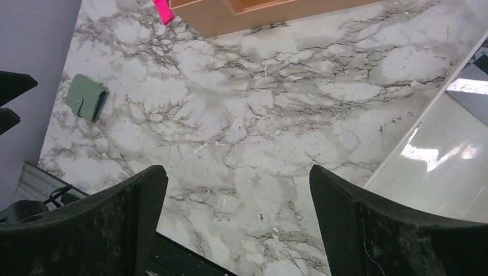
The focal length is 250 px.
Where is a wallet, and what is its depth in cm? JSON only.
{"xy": [87, 95], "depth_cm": 53.8}
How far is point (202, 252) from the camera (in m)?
0.388
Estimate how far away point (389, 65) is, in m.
0.308
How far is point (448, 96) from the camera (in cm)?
27.9
